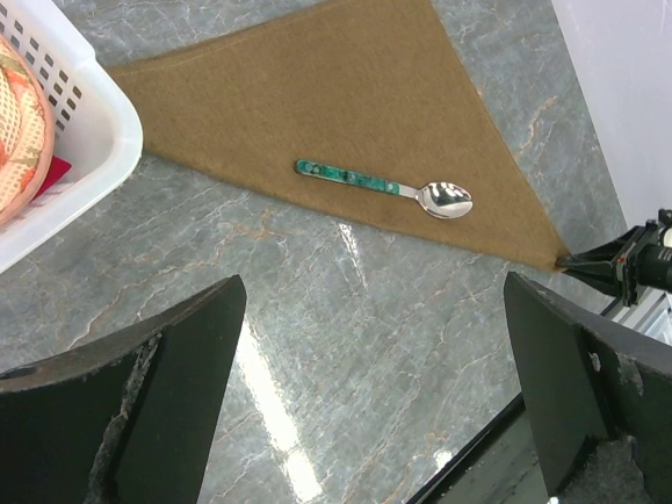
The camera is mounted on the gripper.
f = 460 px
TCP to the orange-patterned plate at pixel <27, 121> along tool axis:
12.8 centimeters
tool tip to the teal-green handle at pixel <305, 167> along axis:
23.3 centimeters
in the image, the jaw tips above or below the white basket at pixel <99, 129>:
below
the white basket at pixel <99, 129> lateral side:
left
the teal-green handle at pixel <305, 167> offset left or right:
6.5 centimeters to the left
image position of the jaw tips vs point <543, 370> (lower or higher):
higher
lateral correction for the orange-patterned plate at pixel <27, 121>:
left
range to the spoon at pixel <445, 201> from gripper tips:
37.1 centimeters
